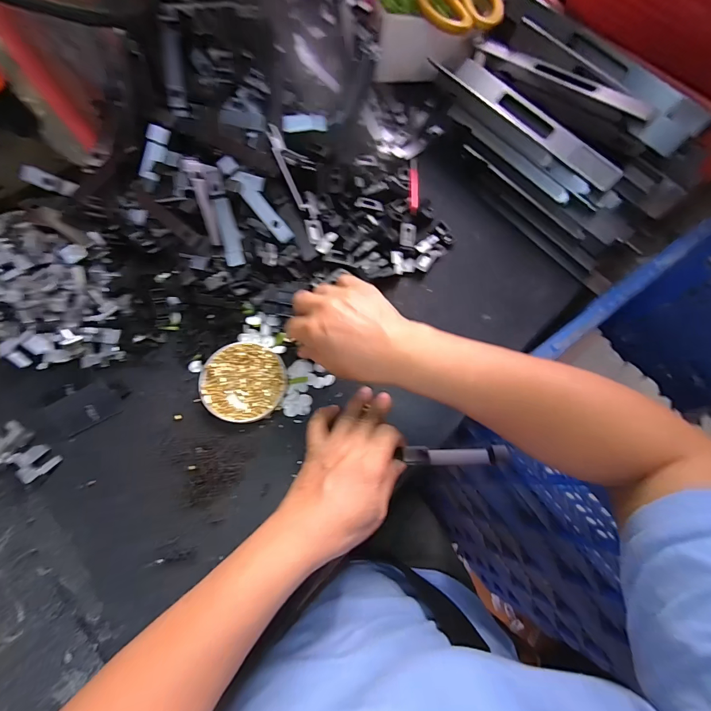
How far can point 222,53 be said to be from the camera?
0.372m

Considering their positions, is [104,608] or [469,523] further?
[469,523]

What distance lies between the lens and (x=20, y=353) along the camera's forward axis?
0.330 m

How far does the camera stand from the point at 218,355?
0.351 meters

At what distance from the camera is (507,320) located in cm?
39.2

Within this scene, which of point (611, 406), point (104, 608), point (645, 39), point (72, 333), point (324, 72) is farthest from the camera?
point (645, 39)

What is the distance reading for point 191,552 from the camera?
0.989 ft

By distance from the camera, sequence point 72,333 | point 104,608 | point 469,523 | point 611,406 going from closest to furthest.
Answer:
point 611,406, point 104,608, point 72,333, point 469,523

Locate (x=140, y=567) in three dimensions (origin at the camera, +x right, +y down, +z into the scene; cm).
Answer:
(-17.4, 17.2, 29.6)

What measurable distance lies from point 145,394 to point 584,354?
573mm

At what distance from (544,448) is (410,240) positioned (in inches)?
9.90

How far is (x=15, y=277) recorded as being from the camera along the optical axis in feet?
1.129

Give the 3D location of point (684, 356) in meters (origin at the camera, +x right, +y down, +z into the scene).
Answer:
(0.484, 0.001, 0.537)

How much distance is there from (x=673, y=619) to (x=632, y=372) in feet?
1.460

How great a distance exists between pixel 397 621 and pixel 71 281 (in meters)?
0.433

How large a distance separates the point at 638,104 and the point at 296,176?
36.5cm

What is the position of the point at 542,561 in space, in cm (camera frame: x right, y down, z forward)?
(28.9, 31.9, 56.5)

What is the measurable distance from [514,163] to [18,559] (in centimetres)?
60.5

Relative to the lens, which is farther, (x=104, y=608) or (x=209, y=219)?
(x=209, y=219)

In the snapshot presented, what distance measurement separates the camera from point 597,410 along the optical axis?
23.5 cm

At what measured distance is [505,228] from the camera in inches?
17.13

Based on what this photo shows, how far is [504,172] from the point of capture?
426 mm

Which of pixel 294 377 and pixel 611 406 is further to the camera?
pixel 294 377
